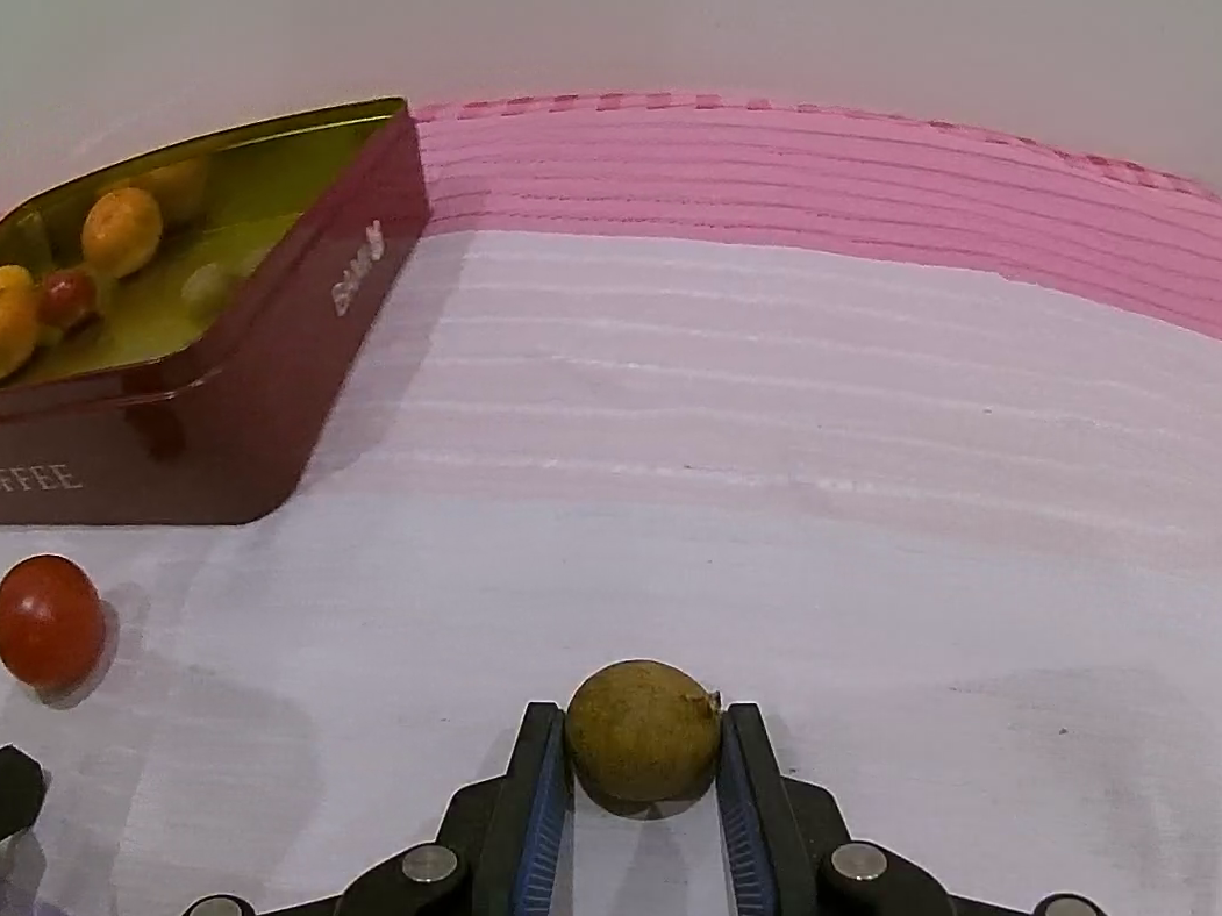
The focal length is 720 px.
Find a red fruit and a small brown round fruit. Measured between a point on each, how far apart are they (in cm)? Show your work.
Red fruit: at (48, 608), depth ≈ 11.9 cm
Small brown round fruit: at (642, 723), depth ≈ 11.0 cm
Difference across the image ≈ 13.3 cm
Depth difference = 11.9 − 11.0 = 0.9 cm
Straight-line distance = √(difference across the image² + depth difference²) = √(13.3² + 0.9²) = 13.3 cm
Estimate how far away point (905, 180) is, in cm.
27.7
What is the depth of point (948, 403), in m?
0.189
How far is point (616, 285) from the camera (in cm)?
22.2
